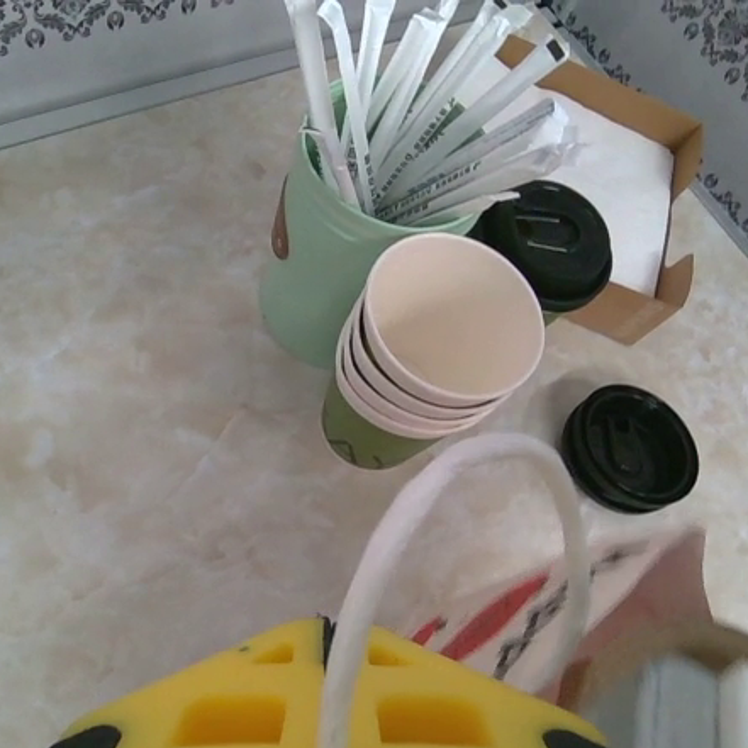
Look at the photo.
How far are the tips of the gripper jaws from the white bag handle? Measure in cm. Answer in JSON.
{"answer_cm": 3.1}

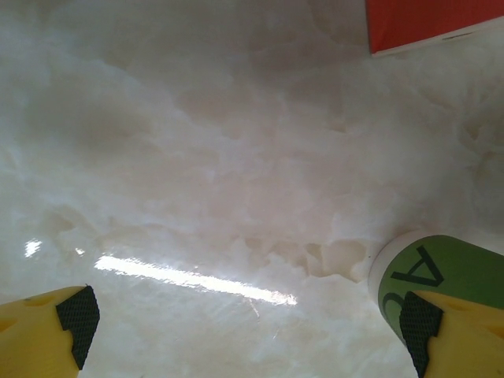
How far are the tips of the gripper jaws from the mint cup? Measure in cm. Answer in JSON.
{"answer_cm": 11.6}

